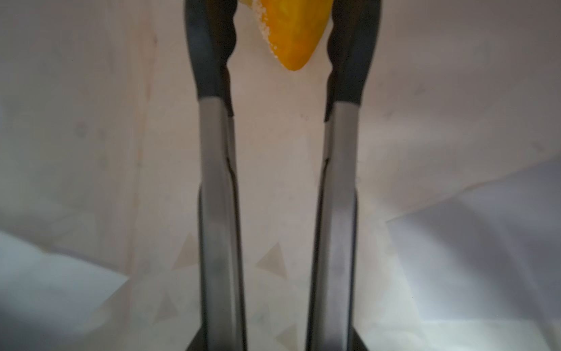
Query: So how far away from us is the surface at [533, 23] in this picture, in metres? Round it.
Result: The camera is 0.10 metres from the surface at [533, 23].
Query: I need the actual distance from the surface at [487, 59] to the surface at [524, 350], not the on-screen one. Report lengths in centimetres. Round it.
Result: Somewhere around 15 centimetres.
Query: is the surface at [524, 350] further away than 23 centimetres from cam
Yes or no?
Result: No.
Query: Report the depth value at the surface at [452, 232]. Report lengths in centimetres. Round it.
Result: Maybe 15 centimetres.
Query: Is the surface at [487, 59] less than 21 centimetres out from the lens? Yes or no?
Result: Yes.
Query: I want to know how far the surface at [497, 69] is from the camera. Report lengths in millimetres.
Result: Approximately 109 millimetres.
